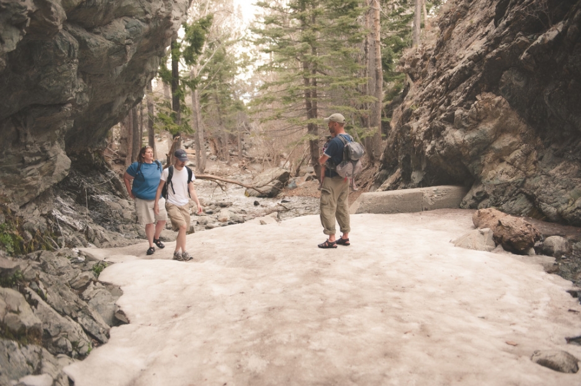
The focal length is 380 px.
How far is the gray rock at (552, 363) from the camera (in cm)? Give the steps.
Edge pixels: (531, 356), (578, 366)
Real span ≈ 36.0 cm
Span in pixels = √((578 − 531)² + (366 − 356)²) = 48 px
Distance from the camera = focal length × real span / span in pixels = 380 × 36.0 / 48 = 285.0 cm
